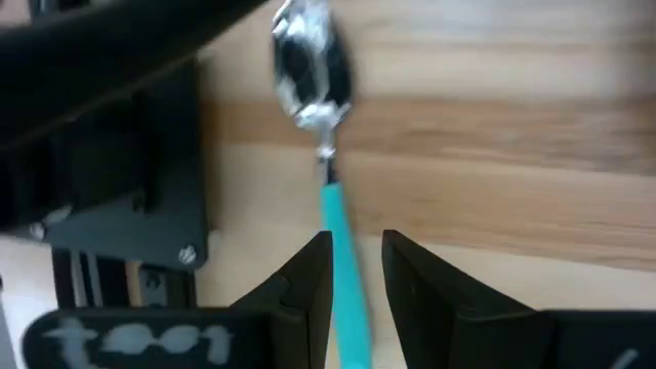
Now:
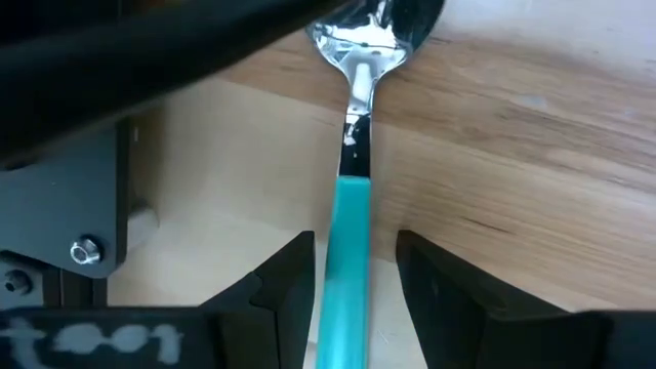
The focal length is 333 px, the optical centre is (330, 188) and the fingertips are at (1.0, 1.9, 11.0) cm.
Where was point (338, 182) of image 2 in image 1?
[322, 192]
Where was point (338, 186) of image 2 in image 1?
[322, 194]
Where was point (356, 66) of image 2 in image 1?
[318, 125]
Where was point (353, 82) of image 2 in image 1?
[320, 135]
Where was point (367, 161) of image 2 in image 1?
[339, 175]
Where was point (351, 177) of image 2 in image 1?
[328, 186]
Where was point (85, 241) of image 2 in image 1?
[187, 247]
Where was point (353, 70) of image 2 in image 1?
[317, 128]
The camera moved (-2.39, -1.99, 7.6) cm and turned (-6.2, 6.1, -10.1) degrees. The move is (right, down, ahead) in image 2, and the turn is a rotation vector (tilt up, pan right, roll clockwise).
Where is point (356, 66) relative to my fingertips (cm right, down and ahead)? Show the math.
Same point in image 1: (318, 125)
Lens distortion: small
Without the rotation = (318, 125) rotated by (6.2, -6.1, 10.1) degrees = (297, 82)
Shift in x = 297 - 356 = -59 px
Pixels from centre = 297 - 330 = -33 px
Depth = (focal length * move right - pixels from centre * move ahead) / shift = (333 * (-2.39) - (-33) * 7.6) / (-59) = (-795.87 - (-250.8)) / (-59) = -545.07 / (-59) = 9.2 cm
Right of the camera = (x - centre x) * depth / focal length = (356 - 330) * 9.2 / 333 = 0.7 cm
Down from the camera = (y - centre y) * depth / focal length = (66 - 188) * 9.2 / 333 = -3.4 cm
From the fingertips = (right, down, depth) - fingertips = (0.7, -3.4, 9.2) - (1.0, 1.9, 11.0) = (-0.3, -5.3, -1.8) cm
Between the fingers? no
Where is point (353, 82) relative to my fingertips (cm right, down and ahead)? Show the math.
Same point in image 1: (320, 135)
Lens distortion: small
Without the rotation = (320, 135) rotated by (6.2, -6.1, 10.1) degrees = (297, 93)
Shift in x = 297 - 353 = -56 px
Pixels from centre = 297 - 330 = -33 px
Depth = (focal length * move right - pixels from centre * move ahead) / shift = (333 * (-2.39) - (-33) * 7.6) / (-56) = (-795.87 - (-250.8)) / (-56) = -545.07 / (-56) = 9.7 cm
Right of the camera = (x - centre x) * depth / focal length = (353 - 330) * 9.7 / 333 = 0.7 cm
Down from the camera = (y - centre y) * depth / focal length = (82 - 188) * 9.7 / 333 = -3.1 cm
From the fingertips = (right, down, depth) - fingertips = (0.7, -3.1, 9.7) - (1.0, 1.9, 11.0) = (-0.3, -5.0, -1.3) cm
Between the fingers? no
